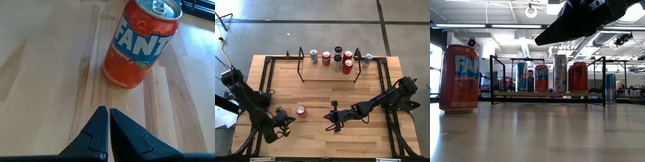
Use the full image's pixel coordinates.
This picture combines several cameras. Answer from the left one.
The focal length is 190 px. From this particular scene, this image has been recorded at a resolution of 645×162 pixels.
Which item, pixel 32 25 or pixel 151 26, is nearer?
pixel 151 26

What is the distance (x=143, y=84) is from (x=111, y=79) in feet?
0.192

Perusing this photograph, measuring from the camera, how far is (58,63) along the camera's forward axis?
27.9cm

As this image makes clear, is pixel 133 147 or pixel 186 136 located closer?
pixel 133 147

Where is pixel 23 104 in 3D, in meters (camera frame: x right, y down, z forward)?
(-0.103, 0.028, 0.224)

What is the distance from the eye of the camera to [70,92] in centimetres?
25.4

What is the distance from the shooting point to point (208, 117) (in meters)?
0.300

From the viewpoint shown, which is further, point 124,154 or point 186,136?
point 186,136

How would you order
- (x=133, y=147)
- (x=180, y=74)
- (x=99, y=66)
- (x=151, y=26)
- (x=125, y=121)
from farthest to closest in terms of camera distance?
1. (x=180, y=74)
2. (x=99, y=66)
3. (x=151, y=26)
4. (x=125, y=121)
5. (x=133, y=147)

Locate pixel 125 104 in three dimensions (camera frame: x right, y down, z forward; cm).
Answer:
(2.5, 3.3, 26.9)

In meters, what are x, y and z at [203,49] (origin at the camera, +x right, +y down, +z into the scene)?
(0.203, -0.066, 0.417)

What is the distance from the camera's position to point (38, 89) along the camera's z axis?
0.242 m

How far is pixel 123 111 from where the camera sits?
260 millimetres

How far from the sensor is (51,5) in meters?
0.360

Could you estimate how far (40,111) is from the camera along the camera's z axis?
0.739 ft

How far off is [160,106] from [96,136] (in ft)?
0.761

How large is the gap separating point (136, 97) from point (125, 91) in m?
0.018

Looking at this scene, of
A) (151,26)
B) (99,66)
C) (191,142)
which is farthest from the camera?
(99,66)

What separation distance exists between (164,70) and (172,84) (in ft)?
0.100

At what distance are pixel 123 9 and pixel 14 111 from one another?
31.9 centimetres

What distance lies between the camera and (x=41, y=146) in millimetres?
201

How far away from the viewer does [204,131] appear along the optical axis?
281 millimetres

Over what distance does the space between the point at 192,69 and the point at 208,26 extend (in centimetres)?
19.6
